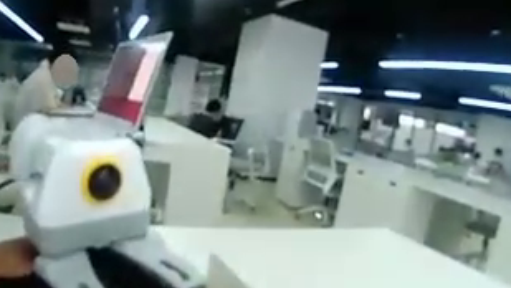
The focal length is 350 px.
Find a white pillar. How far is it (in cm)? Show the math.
Position in the image: (281, 52)
Edge pixels: (232, 73), (316, 88)
Apparent size = √((316 − 232)² + (88 − 73)²) = 85 px
Actual size ≈ 133.9 cm
Depth = focal length × actual size / apparent size = 350 × 133.9 / 85 = 551.4 cm
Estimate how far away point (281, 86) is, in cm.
512.4
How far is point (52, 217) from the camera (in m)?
0.162
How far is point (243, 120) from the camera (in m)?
4.889
